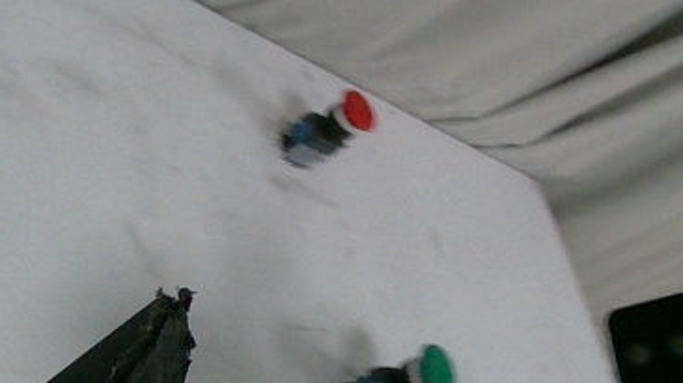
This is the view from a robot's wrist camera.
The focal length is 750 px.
Report fingertip-to-green button @ (x=400, y=380) range.
Answer: I'd put it at 0.440 meters.
